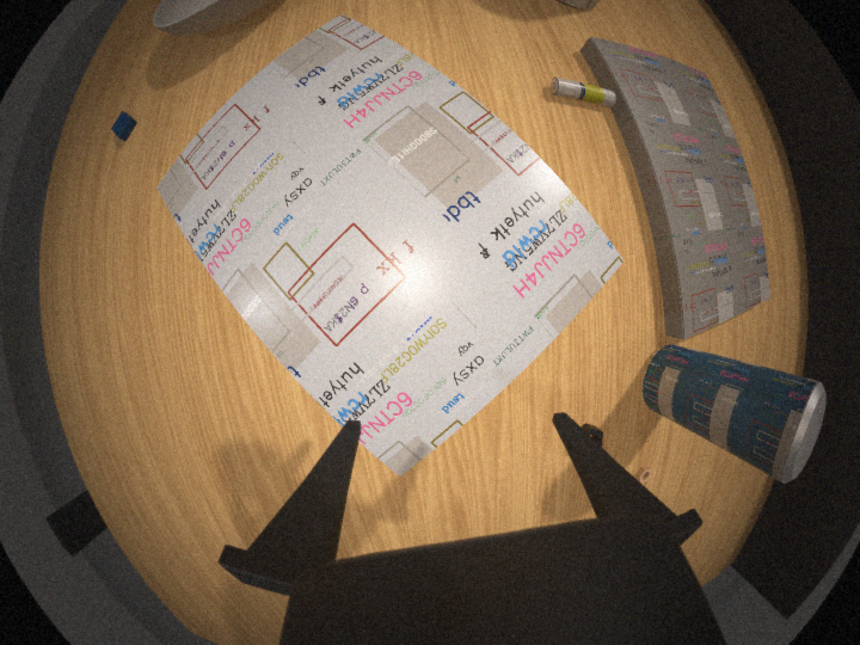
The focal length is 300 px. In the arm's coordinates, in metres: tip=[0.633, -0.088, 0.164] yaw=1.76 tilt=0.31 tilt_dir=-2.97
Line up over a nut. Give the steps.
Nut: pixel (643, 473)
Spot straight below the gripper: (443, 367)
Offset right in the image ≈ 0.168 m
Offset up in the image ≈ -0.099 m
Image right, in the arm's axes = (cos(yaw), sin(yaw)) = (cos(1.76), sin(1.76)) = (-0.188, 0.982)
Image up, in the arm's axes = (-sin(yaw), cos(yaw)) = (-0.982, -0.188)
Move = offset right × image right + offset up × image up = 0.168 × (-0.188, 0.982) + (-0.099) × (-0.982, -0.188) = (0.066, 0.184) m
Target = tip + move = (0.633, -0.088) + (0.066, 0.184) = (0.699, 0.096) m
Distance to move = √(0.066² + 0.184²) = 0.195 m
Lined up to begin with (within 0.02 m)? 0.195 ≥ 0.02, so no
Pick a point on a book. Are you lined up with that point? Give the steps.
Book: pixel (687, 185)
Spot straight below the gripper: (443, 367)
Offset right in the image ≈ 0.183 m
Offset up in the image ≈ 0.129 m
Image right, in the arm's axes = (cos(yaw), sin(yaw)) = (cos(1.76), sin(1.76)) = (-0.188, 0.982)
Image up, in the arm's axes = (-sin(yaw), cos(yaw)) = (-0.982, -0.188)
Move = offset right × image right + offset up × image up = 0.183 × (-0.188, 0.982) + 0.129 × (-0.982, -0.188) = (-0.161, 0.155) m
Target = tip + move = (0.633, -0.088) + (-0.161, 0.155) = (0.472, 0.067) m
Distance to move = √((-0.161)² + 0.155²) = 0.223 m
Lined up (within 0.02 m)? 0.223 ≥ 0.02, so no
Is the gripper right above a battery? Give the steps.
Battery: pixel (582, 92)
Spot straight below the gripper: (443, 367)
Offset right in the image ≈ 0.100 m
Offset up in the image ≈ 0.189 m
Image right, in the arm's axes = (cos(yaw), sin(yaw)) = (cos(1.76), sin(1.76)) = (-0.188, 0.982)
Image up, in the arm's axes = (-sin(yaw), cos(yaw)) = (-0.982, -0.188)
Move = offset right × image right + offset up × image up = 0.100 × (-0.188, 0.982) + 0.189 × (-0.982, -0.188) = (-0.204, 0.063) m
Target = tip + move = (0.633, -0.088) + (-0.204, 0.063) = (0.429, -0.025) m
Distance to move = √((-0.204)² + 0.063²) = 0.214 m
Lined up (within 0.02 m)? 0.214 ≥ 0.02, so no
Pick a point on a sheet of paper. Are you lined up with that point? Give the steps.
Sheet of paper: pixel (385, 235)
Spot straight below the gripper: (443, 367)
Offset right in the image ≈ -0.033 m
Offset up in the image ≈ 0.078 m
Image right, in the arm's axes = (cos(yaw), sin(yaw)) = (cos(1.76), sin(1.76)) = (-0.188, 0.982)
Image up, in the arm's axes = (-sin(yaw), cos(yaw)) = (-0.982, -0.188)
Move = offset right × image right + offset up × image up = -0.033 × (-0.188, 0.982) + 0.078 × (-0.982, -0.188) = (-0.070, -0.047) m
Target = tip + move = (0.633, -0.088) + (-0.070, -0.047) = (0.563, -0.135) m
Distance to move = √((-0.070)² + (-0.047)²) = 0.084 m
Lined up (within 0.02 m)? 0.084 ≥ 0.02, so no
